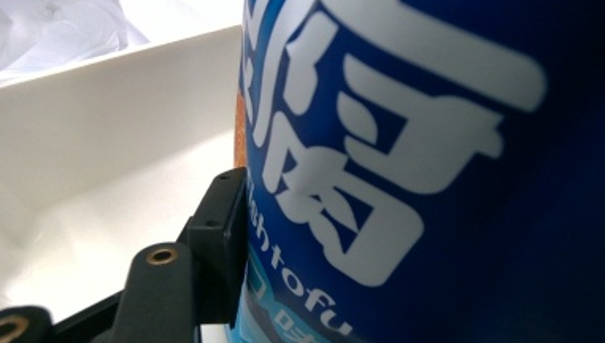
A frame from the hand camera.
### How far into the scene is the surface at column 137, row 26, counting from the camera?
The camera is 33.2cm from the surface at column 137, row 26.

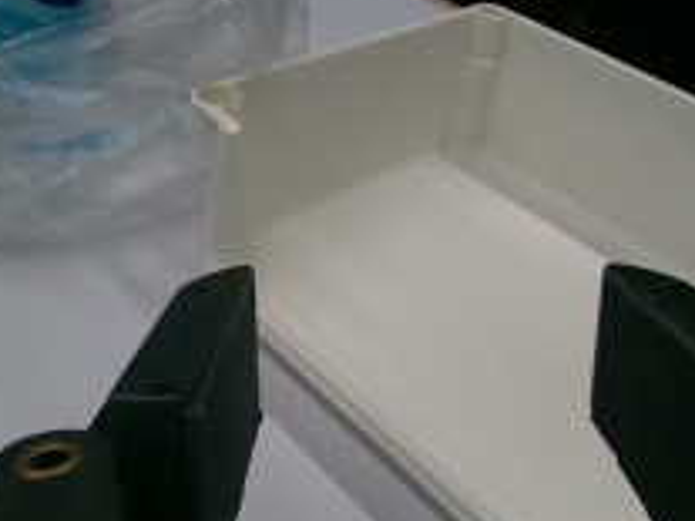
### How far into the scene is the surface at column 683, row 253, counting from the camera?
The camera is 35.3cm from the surface at column 683, row 253.

